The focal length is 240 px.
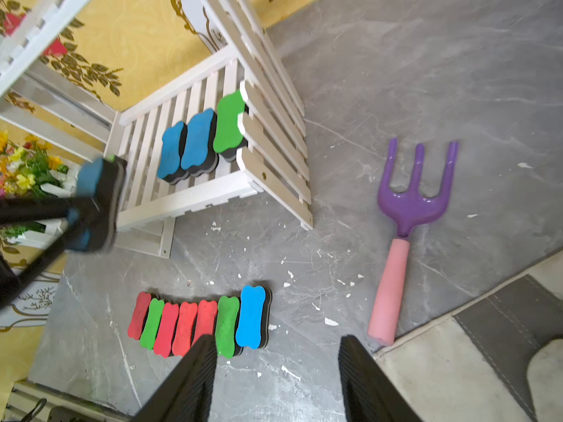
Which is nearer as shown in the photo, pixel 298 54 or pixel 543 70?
pixel 543 70

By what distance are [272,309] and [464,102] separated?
1.121 ft

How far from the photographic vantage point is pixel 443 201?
267mm

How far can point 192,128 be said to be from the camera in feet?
0.875

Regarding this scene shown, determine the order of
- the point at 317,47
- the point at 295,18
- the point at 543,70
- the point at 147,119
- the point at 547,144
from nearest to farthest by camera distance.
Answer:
the point at 547,144
the point at 543,70
the point at 147,119
the point at 317,47
the point at 295,18

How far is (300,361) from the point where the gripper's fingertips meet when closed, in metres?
0.221

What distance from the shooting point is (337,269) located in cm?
29.9

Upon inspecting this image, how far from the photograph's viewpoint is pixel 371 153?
32.8cm

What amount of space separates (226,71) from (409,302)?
335 millimetres

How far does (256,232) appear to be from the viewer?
36.7cm

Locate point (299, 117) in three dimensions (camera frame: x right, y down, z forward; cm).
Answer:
(3.0, -14.0, 38.6)

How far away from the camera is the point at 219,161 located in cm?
25.5

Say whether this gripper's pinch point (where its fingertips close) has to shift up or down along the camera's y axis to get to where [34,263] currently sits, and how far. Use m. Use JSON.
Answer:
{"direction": "up", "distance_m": 0.022}

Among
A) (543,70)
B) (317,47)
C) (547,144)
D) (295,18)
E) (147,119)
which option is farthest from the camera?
(295,18)

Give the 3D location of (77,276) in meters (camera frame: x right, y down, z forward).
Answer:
(-0.489, 0.147, 0.547)

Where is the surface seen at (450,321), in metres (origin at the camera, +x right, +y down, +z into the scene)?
(0.160, 0.098, 0.232)

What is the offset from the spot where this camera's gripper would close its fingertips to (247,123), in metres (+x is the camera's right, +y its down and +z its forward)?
(-0.027, -0.122, 0.112)

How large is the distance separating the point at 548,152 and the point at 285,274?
0.306 metres

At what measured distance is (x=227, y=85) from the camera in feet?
0.972

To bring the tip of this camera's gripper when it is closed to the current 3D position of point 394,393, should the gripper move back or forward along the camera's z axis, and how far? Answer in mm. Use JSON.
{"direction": "back", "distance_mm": 28}

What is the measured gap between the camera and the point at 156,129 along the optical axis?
0.354m

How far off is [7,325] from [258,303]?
65.9 cm

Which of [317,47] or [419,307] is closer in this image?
[419,307]

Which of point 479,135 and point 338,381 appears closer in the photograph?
point 338,381

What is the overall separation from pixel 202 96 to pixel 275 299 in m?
0.280

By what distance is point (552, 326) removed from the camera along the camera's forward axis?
0.667 feet

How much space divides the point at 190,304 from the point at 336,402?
8.98 inches
